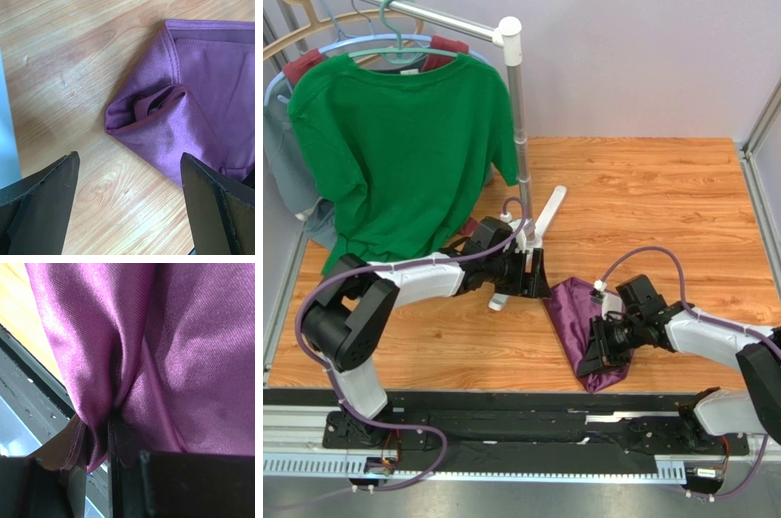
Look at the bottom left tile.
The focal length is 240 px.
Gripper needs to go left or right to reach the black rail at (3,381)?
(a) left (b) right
a
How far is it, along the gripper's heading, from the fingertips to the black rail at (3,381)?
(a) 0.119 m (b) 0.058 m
a
